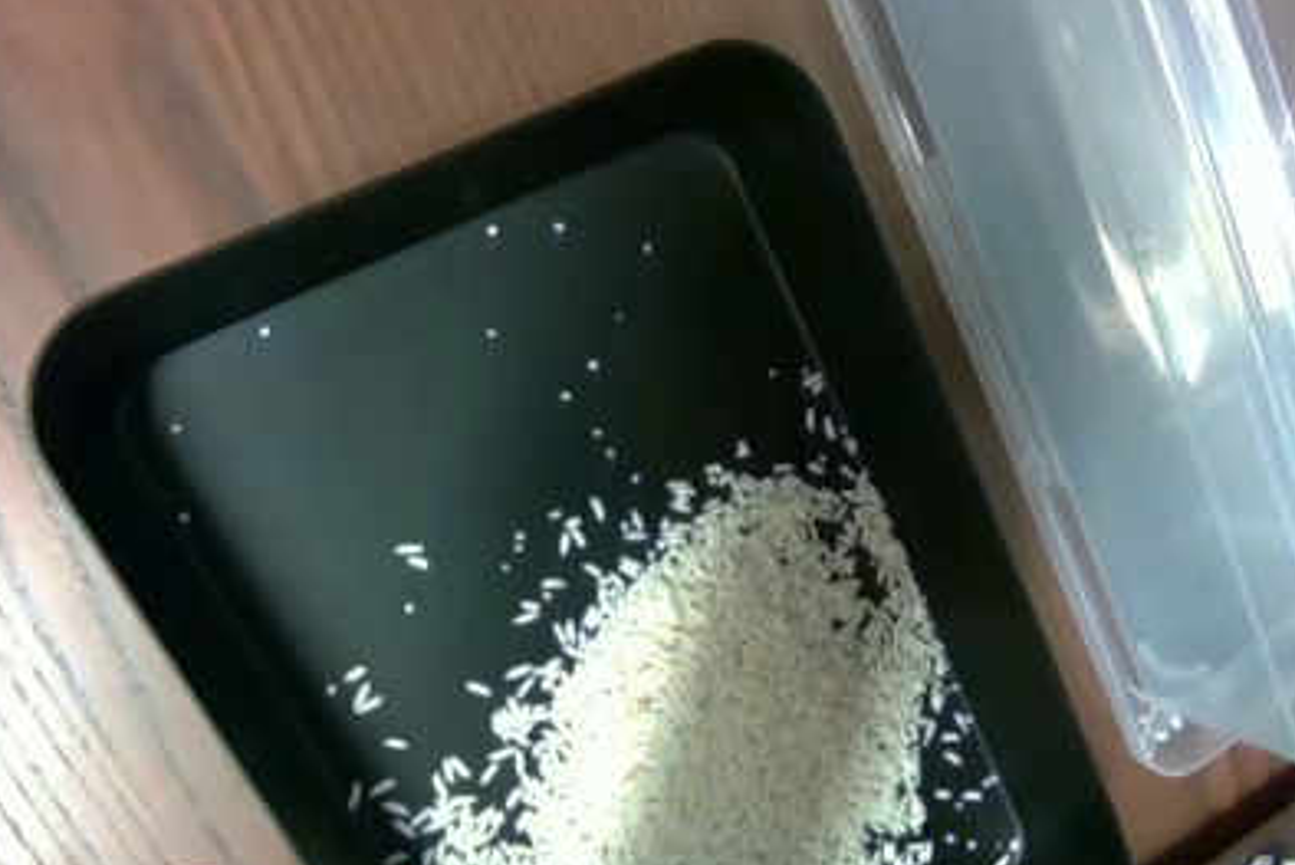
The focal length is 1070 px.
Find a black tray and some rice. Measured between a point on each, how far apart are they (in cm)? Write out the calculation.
Black tray: at (359, 425), depth: about 25.2 cm
Rice: at (718, 735), depth: about 29.4 cm
Difference in the image plane: about 11.6 cm
Depth difference = 29.4 - 25.2 = 4.2 cm
Total distance = sqrt(difference in the image plane^2 + depth difference^2) = sqrt(11.6^2 + 4.2^2) = 12.3 cm
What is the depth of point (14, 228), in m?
0.223
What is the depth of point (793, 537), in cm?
29.7
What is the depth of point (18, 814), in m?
0.234
